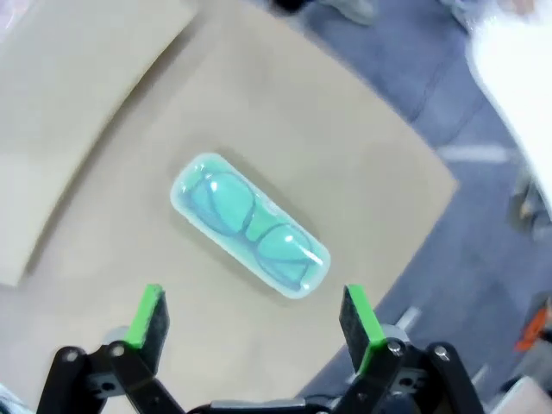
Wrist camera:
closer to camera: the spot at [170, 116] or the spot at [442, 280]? The spot at [170, 116]
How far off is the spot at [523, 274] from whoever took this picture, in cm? 157.2 centimetres
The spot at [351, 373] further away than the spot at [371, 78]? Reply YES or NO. YES
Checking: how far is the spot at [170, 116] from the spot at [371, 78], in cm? 116.1 centimetres
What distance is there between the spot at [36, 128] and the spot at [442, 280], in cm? 166.7 centimetres
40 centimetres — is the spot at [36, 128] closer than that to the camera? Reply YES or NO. YES
